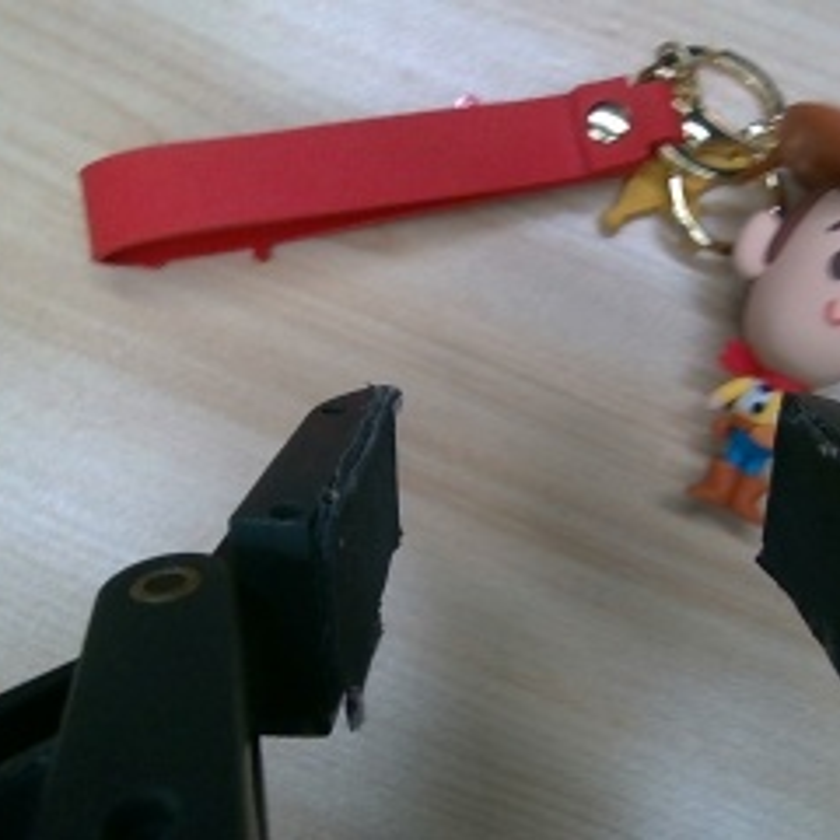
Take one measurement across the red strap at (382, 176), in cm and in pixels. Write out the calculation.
Real size ~ 10.5 cm
Opposite edges: (87, 219), (679, 133)
Size in the image = sqrt((679 - 87)**2 + (219 - 133)**2) = 598 px
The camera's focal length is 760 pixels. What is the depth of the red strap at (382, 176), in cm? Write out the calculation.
Depth = focal length * real size / size in the image = 760 * 10.5 / 598 = 13.3 cm
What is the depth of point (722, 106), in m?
0.149
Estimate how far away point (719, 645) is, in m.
0.142
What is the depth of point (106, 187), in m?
0.131
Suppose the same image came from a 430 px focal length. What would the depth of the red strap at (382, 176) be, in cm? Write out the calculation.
Depth = focal length * real size / size in the image = 430 * 10.5 / 598 = 7.6 cm
